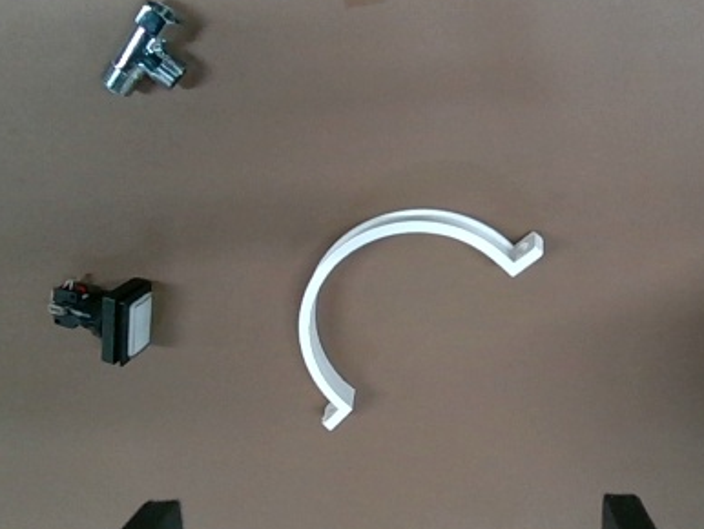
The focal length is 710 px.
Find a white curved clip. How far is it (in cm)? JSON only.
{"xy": [347, 247], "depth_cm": 45.0}
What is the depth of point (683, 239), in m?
0.465
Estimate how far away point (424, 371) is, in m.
0.502
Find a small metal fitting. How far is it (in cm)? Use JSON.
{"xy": [146, 51], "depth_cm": 40.7}
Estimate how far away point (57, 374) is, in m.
0.503
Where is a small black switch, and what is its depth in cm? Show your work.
Position in the image: (108, 316)
Opposite edges: (55, 321), (152, 321)
Span in the image = 152 − 55 = 97 px
Actual span ≈ 6.4 cm
Depth = focal length × actual span / span in the image = 710 × 6.4 / 97 = 46.8 cm
